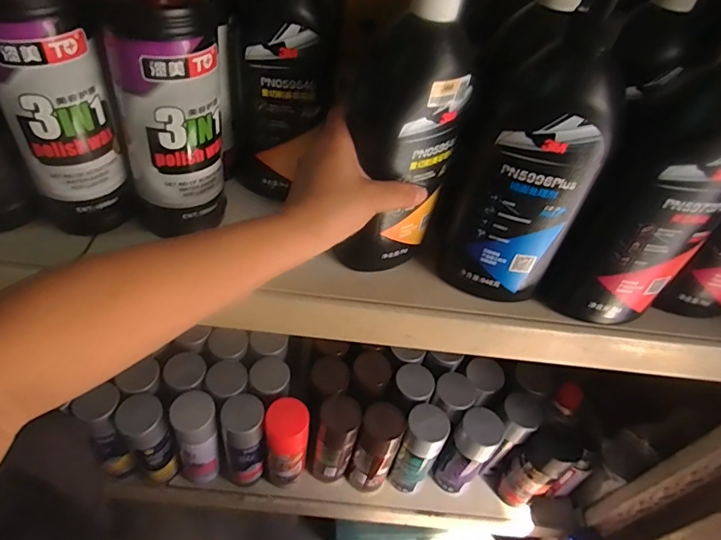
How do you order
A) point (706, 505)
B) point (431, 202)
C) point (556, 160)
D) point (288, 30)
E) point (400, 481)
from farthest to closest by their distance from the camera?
point (400, 481) → point (706, 505) → point (431, 202) → point (288, 30) → point (556, 160)

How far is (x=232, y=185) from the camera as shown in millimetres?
504

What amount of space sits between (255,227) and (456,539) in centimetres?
88.1

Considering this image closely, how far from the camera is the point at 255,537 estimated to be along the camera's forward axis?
0.920 metres

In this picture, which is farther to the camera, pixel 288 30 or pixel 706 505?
pixel 706 505

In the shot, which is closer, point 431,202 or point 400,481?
point 431,202

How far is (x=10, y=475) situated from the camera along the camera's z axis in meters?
0.478

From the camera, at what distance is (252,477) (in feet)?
2.587

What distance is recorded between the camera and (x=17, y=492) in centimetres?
47.7

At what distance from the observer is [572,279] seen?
414 millimetres

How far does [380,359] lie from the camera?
77.3 centimetres

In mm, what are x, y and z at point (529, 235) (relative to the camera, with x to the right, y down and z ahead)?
(132, -28, 380)

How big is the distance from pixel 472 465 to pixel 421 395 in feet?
0.471

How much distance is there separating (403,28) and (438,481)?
745 mm

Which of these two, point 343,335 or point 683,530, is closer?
point 343,335

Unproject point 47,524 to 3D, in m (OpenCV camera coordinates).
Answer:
(-0.323, 0.262, 0.483)

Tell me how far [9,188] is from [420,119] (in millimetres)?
358

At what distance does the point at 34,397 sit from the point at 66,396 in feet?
0.074

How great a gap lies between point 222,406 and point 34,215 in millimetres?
374

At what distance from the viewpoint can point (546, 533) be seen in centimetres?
93.5

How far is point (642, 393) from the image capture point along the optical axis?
2.391 ft

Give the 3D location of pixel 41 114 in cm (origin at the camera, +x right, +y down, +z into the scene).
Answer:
(-23.2, -11.3, 32.7)

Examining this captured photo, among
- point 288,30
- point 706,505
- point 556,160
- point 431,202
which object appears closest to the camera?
point 556,160
